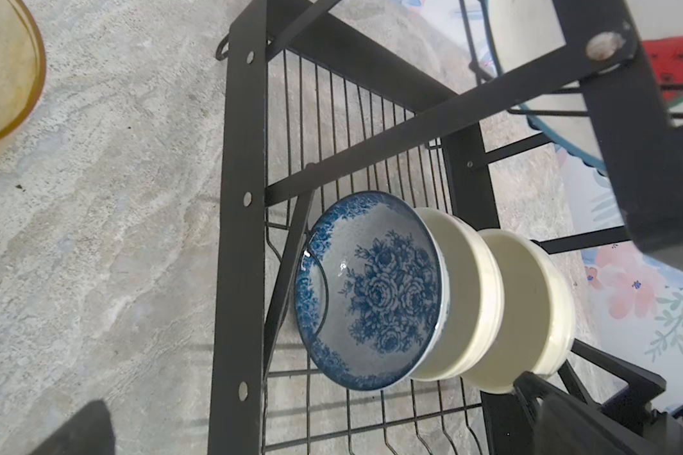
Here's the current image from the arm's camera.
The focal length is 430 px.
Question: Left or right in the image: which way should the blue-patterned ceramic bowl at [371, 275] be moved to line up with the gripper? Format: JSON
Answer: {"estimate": "left"}

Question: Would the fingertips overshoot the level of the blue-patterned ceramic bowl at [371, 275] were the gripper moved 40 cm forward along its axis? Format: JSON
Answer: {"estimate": true}

